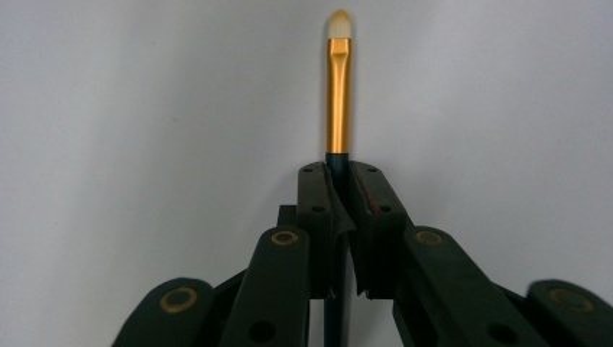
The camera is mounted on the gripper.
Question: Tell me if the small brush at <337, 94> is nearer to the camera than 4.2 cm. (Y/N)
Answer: N

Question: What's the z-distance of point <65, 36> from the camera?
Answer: Point <65, 36> appears at a camera distance of 10.8 cm.

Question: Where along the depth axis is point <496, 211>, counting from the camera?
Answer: From the viewpoint of this photo, point <496, 211> is 10.6 cm away.

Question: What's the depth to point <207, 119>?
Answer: Point <207, 119> appears at a camera distance of 10.8 cm.

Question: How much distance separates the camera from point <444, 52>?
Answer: By my estimate, point <444, 52> is 9.9 cm from the camera.

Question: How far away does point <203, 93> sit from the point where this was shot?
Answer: Point <203, 93> is at a depth of 10.7 cm.

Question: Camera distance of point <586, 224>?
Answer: The z-distance from the camera to point <586, 224> is 10.5 cm.

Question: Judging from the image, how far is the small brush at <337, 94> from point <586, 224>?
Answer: The real-world distance between the small brush at <337, 94> and point <586, 224> is approximately 9.4 cm.

